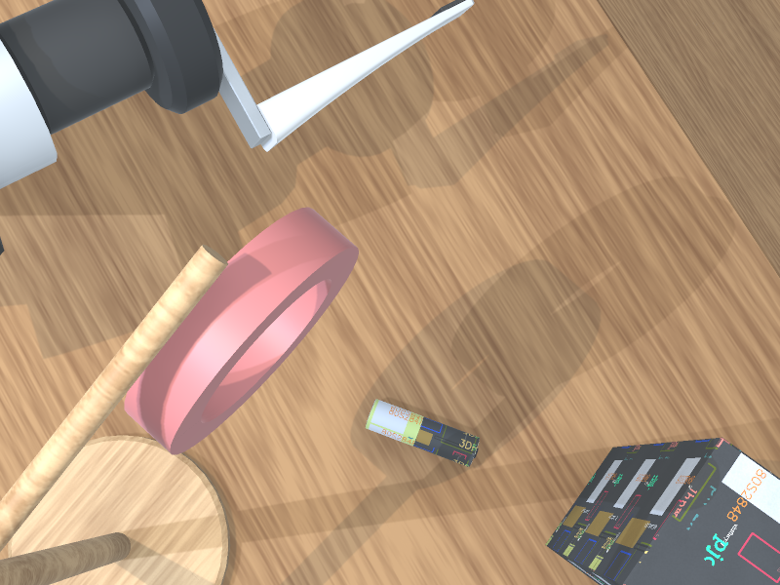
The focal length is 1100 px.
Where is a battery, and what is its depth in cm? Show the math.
Position in the image: (422, 433)
Edges: (370, 413), (475, 453)
Size in the image = sqrt((475 - 370)^2 + (453 - 413)^2) = 112 px
Actual size ≈ 6.5 cm
Depth = focal length * actual size / size in the image = 1100 * 6.5 / 112 = 63.8 cm
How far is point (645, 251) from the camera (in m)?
0.669
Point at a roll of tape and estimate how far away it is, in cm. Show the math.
Position in the image: (237, 325)
Edges: (152, 435), (329, 223)
Size in the image = sqrt((329 - 152)^2 + (435 - 223)^2) = 276 px
Actual size ≈ 10.4 cm
Depth = focal length * actual size / size in the image = 1100 * 10.4 / 276 = 41.4 cm
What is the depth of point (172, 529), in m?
0.630
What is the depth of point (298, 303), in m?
0.470
